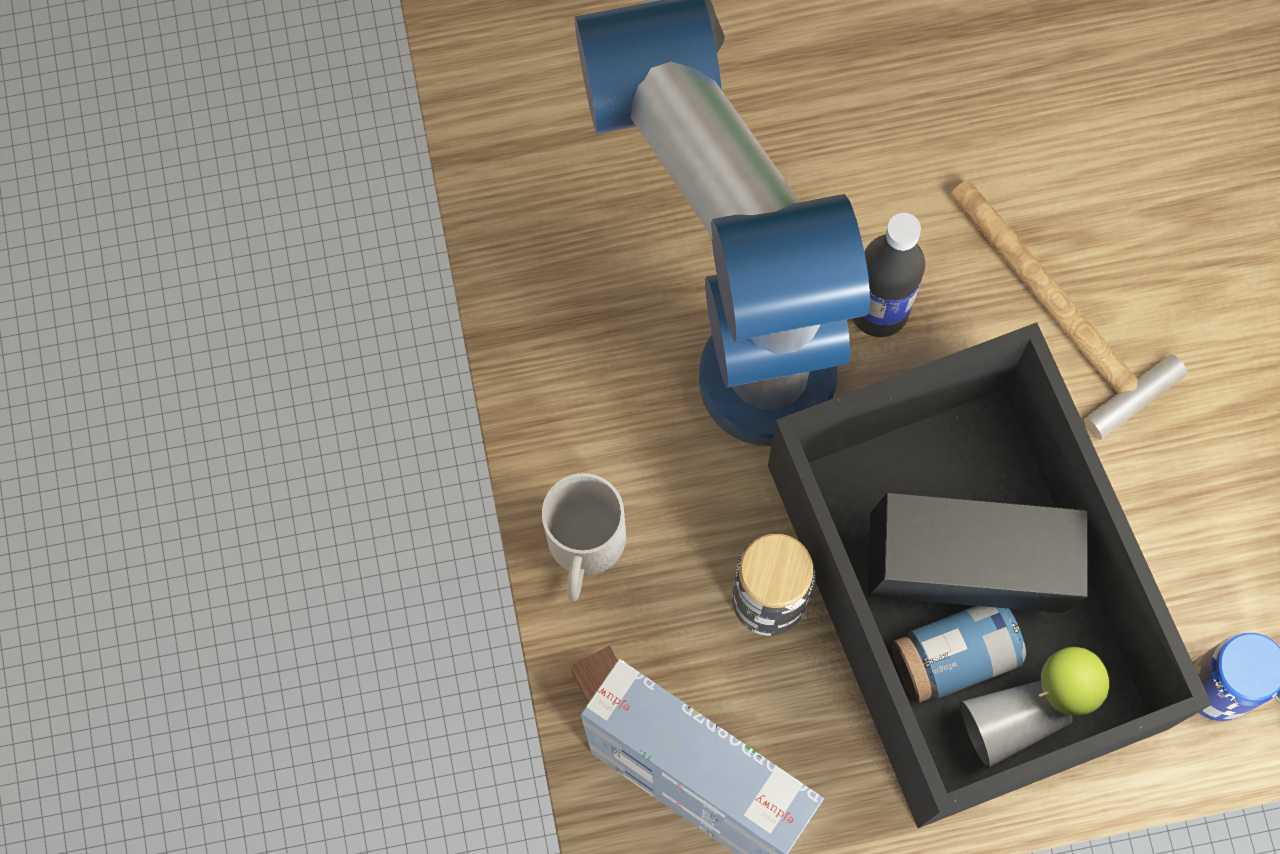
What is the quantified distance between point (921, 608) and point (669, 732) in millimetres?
403

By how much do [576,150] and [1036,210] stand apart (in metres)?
0.476

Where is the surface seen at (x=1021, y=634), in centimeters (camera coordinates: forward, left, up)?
(202.7, -35.8, -19.5)

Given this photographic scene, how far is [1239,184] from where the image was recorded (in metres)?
2.211

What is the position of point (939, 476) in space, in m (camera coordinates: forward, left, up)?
(2.131, -0.295, -0.049)

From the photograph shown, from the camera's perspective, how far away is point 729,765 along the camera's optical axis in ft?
5.844

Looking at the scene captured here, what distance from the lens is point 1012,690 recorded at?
6.651 feet

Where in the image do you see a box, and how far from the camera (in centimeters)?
(695, 766), 178.1 centimeters

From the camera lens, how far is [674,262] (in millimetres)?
2196

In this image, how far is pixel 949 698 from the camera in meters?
2.073

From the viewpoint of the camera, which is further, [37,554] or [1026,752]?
[37,554]

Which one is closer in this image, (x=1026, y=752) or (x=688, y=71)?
(x=688, y=71)

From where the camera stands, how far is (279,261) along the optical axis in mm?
3118

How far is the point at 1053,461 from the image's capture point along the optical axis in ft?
6.786

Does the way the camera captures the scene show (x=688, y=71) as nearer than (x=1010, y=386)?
Yes

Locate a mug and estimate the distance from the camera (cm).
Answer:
(584, 527), 212.0 cm

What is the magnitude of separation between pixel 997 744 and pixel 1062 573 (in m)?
0.172

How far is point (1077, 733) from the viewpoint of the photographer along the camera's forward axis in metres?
2.062

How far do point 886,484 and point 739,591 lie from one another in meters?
0.231
